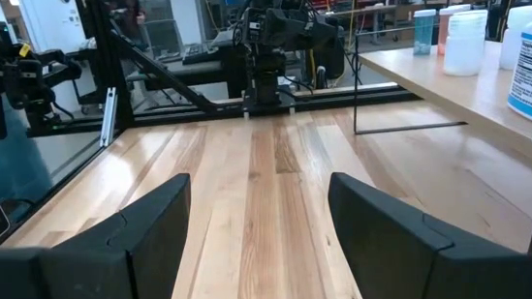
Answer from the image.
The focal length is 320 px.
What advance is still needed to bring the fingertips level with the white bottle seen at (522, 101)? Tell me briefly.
Approximately 11.7cm.
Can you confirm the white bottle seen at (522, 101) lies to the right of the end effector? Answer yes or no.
yes
